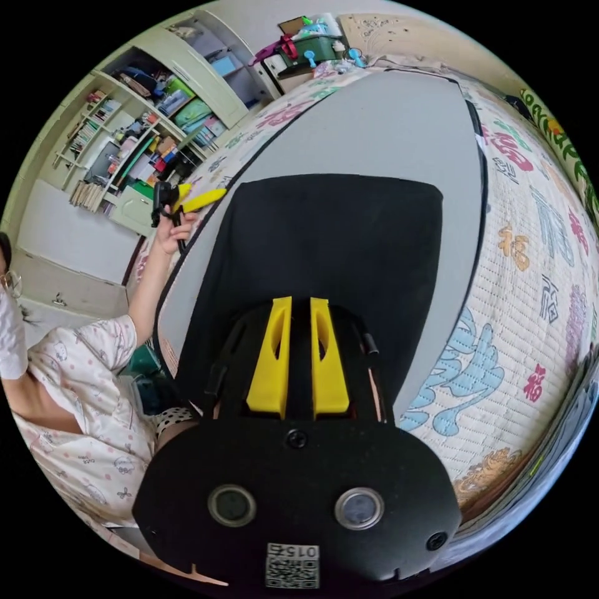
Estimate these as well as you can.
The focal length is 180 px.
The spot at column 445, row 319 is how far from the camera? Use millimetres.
The depth is 191mm.

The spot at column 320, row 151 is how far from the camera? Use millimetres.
The depth is 391mm.

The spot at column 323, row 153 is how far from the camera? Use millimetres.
The depth is 384mm.

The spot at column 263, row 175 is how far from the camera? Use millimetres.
The depth is 458mm.

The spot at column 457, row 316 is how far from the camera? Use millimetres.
The depth is 185mm.

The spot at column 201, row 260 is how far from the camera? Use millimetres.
The depth is 444mm.

